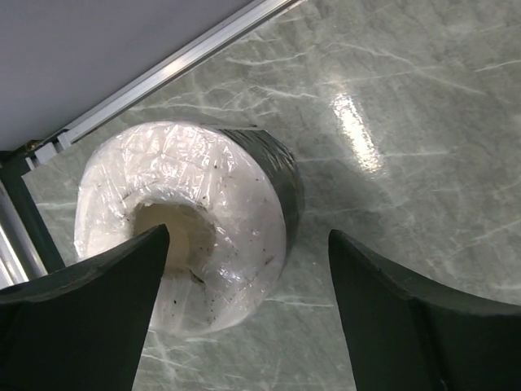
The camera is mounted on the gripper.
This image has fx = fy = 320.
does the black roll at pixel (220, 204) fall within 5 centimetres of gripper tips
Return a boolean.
True
